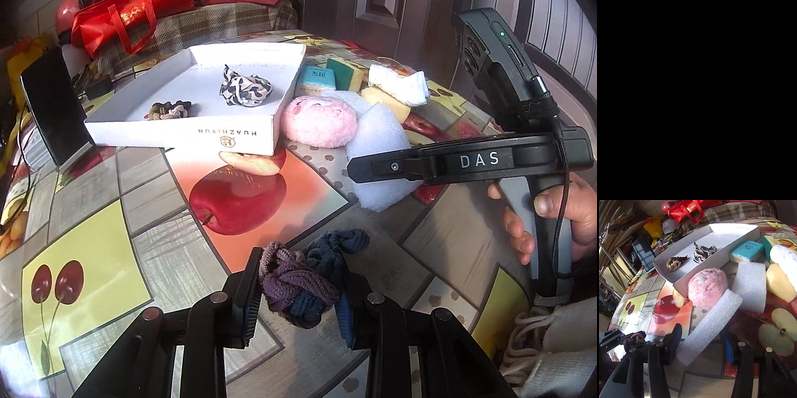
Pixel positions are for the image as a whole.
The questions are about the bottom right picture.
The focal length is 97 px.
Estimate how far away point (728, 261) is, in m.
0.194
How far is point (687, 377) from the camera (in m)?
0.102
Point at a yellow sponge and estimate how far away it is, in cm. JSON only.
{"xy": [778, 283], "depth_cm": 10.1}
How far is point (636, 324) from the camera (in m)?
0.208
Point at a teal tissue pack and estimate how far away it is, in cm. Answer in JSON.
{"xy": [747, 251], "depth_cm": 15.6}
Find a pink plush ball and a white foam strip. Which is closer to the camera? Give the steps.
Pink plush ball: at (706, 288), depth ≈ 11.9 cm
White foam strip: at (711, 326), depth ≈ 8.6 cm
Comparison: 8.6 < 11.9
Closer to the camera: white foam strip
